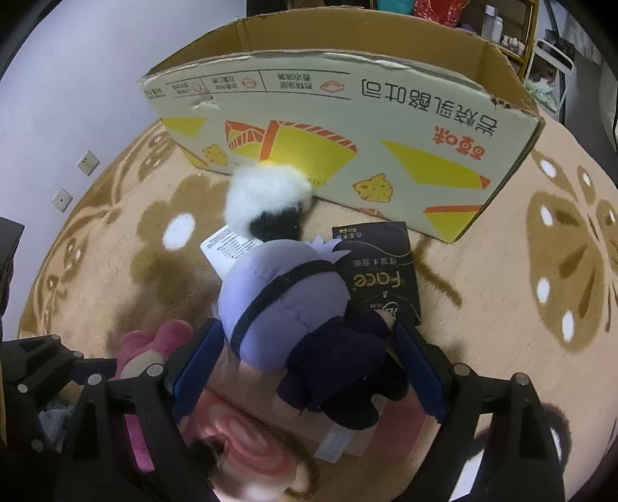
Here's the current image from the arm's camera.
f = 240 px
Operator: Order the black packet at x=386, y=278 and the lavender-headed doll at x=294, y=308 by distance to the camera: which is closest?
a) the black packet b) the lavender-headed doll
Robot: b) the lavender-headed doll
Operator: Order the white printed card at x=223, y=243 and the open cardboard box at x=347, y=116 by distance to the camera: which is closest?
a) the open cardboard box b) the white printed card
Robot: a) the open cardboard box
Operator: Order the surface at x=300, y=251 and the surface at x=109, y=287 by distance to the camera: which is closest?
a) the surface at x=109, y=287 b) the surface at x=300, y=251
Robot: b) the surface at x=300, y=251
